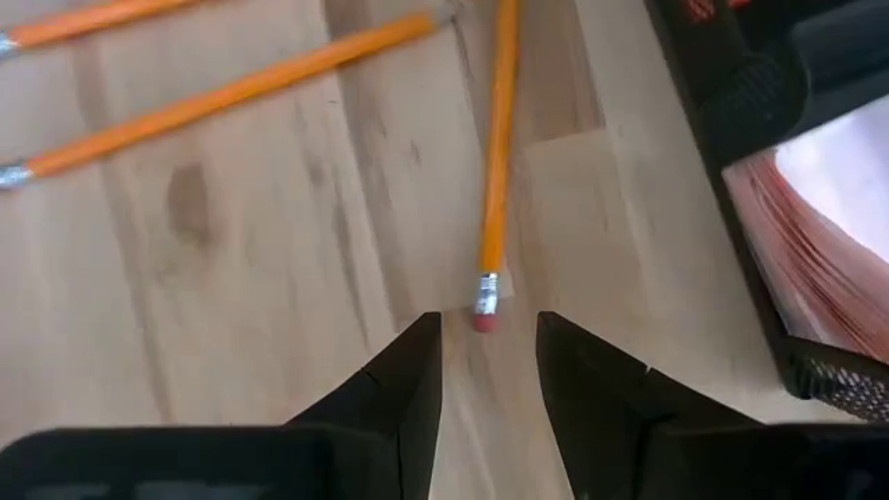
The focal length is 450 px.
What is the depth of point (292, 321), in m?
0.160
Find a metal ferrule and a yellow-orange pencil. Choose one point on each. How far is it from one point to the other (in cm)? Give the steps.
Metal ferrule: at (489, 285), depth ≈ 15.4 cm
Yellow-orange pencil: at (507, 40), depth ≈ 15.3 cm
Gap in the image plane ≈ 8.4 cm
Depth gap = 15.4 - 15.3 = 0.1 cm
Distance = √(gap in the image plane² + depth gap²) = √(8.4² + 0.1²) = 8.4 cm
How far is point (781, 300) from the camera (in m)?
0.140
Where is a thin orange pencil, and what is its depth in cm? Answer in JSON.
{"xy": [42, 29], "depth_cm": 16.6}
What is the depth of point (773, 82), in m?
0.110
